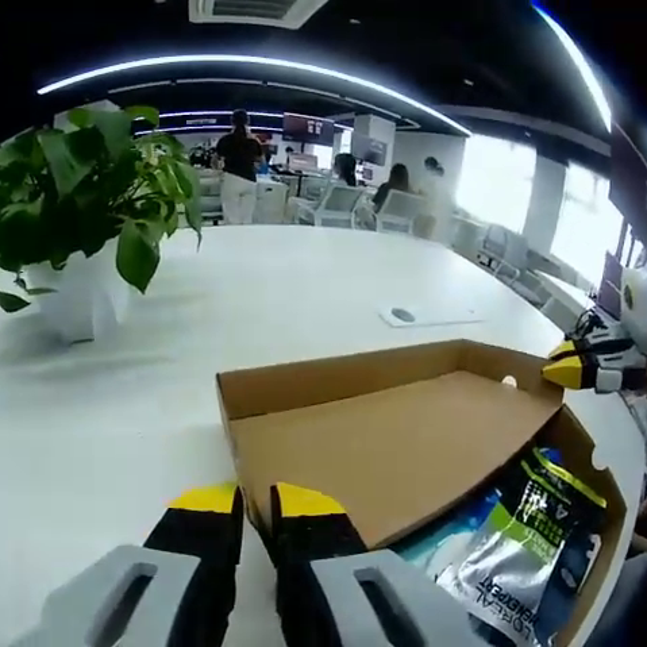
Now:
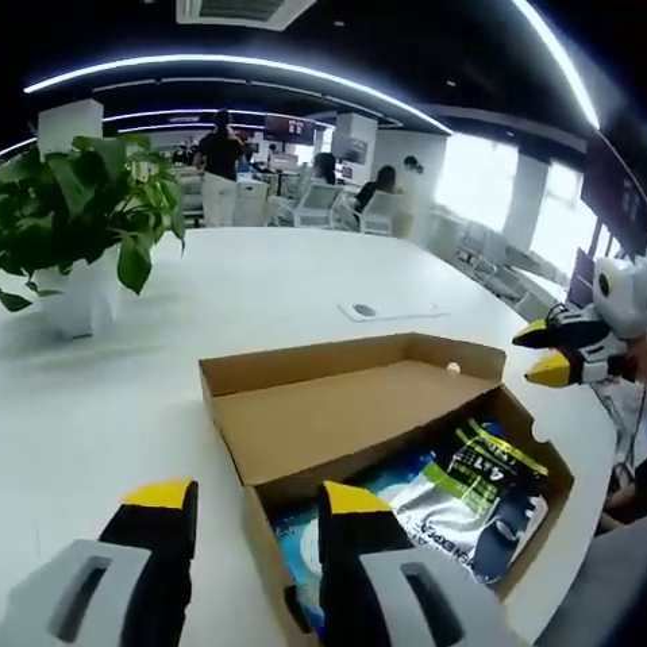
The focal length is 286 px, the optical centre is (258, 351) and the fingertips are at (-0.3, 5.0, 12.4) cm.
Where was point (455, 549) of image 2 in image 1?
[519, 607]
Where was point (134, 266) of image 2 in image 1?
[137, 256]
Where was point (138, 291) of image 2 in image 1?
[143, 287]
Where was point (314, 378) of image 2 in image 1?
[355, 395]
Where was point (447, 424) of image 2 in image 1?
[513, 456]
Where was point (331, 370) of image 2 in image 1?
[375, 385]
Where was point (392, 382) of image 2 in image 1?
[445, 399]
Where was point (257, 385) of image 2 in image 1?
[290, 404]
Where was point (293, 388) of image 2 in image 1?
[332, 407]
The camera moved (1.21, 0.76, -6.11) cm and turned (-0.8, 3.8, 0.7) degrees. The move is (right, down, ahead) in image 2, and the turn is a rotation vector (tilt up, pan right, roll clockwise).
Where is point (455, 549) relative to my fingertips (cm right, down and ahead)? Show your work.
In image 1: (519, 607)
Lens distortion: too large to triangulate
Depth by eye ~ 12.6 cm
Right of the camera ~ 13.7 cm
Down from the camera ~ 13.8 cm
From the fingertips = (right, down, depth) - fingertips = (13.7, 13.8, 12.6) - (-0.3, 5.0, 12.4) = (14.0, 8.8, 0.2) cm
Between the fingers? no
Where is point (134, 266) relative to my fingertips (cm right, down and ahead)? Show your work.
In image 1: (137, 256)
Lens distortion: too large to triangulate
Depth by eye ~ 29.0 cm
Right of the camera ~ -14.0 cm
Down from the camera ~ -9.5 cm
From the fingertips = (right, down, depth) - fingertips = (-14.0, -9.5, 29.0) - (-0.3, 5.0, 12.4) = (-13.7, -14.5, 16.6) cm
Between the fingers? no
